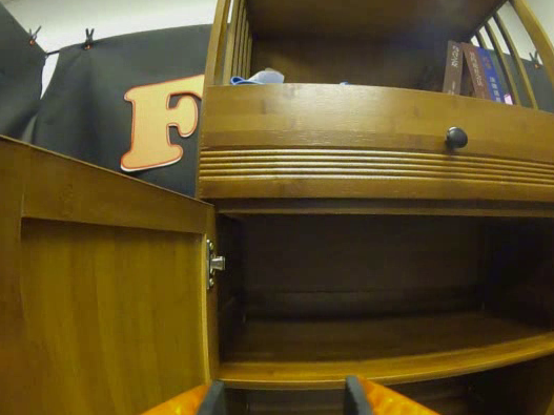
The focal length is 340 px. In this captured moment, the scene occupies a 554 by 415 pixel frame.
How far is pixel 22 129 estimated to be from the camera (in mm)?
789

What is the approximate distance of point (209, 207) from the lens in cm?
33.5

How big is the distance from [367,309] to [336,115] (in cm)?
51.1

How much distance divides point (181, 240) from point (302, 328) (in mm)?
398

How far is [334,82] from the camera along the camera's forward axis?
78.2 centimetres

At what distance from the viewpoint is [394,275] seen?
2.252 ft

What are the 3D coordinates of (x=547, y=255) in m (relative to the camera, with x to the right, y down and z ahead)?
(0.485, 0.087, 0.455)

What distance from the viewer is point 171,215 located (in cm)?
25.3

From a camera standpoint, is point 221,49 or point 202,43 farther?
point 202,43

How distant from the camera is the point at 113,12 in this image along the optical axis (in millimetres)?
1160

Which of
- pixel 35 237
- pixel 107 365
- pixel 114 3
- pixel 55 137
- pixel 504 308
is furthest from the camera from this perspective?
pixel 114 3

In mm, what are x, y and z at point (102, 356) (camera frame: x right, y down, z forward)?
(-97, 91, 150)

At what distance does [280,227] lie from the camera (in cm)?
69.0

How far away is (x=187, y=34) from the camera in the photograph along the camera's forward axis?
96.5cm

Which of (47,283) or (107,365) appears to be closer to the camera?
(47,283)

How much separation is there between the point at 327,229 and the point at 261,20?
60.5 cm

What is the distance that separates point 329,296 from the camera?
687 millimetres

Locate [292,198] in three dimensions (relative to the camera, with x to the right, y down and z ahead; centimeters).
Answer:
(1.6, -1.1, 34.2)

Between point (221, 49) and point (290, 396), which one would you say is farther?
point (290, 396)

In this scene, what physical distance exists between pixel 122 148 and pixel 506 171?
2.889 ft

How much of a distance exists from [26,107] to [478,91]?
4.043ft

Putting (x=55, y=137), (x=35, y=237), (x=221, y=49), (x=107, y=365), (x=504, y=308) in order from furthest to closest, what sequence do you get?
1. (x=55, y=137)
2. (x=504, y=308)
3. (x=221, y=49)
4. (x=107, y=365)
5. (x=35, y=237)

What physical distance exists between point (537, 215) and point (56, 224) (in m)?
0.482
